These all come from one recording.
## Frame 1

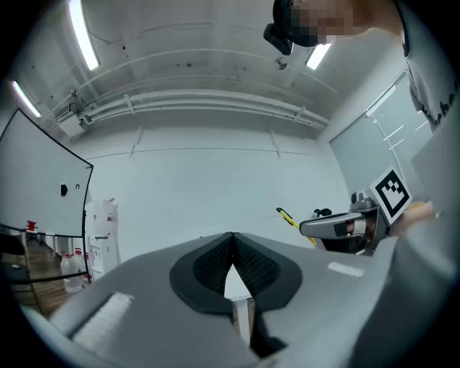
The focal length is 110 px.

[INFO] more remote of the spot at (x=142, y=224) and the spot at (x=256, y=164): the spot at (x=256, y=164)
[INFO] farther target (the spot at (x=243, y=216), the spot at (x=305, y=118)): the spot at (x=305, y=118)
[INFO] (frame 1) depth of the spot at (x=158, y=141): 4.8ft
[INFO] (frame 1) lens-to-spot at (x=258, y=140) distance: 5.9ft
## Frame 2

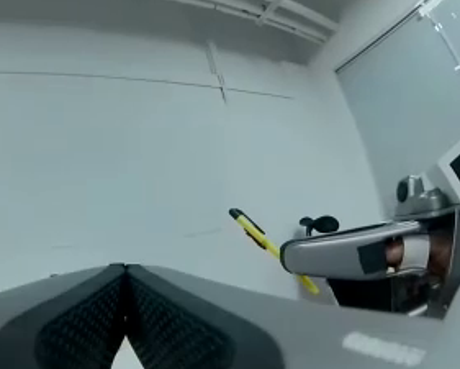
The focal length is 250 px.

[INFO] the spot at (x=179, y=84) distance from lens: 5.6ft
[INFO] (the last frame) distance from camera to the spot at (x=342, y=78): 8.4ft
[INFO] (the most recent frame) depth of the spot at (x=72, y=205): 3.6ft
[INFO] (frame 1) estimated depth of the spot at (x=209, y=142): 5.3ft
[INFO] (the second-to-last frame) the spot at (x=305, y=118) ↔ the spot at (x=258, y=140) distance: 3.7ft
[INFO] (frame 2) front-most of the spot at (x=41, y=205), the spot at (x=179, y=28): the spot at (x=41, y=205)
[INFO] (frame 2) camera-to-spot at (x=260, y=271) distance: 5.7ft
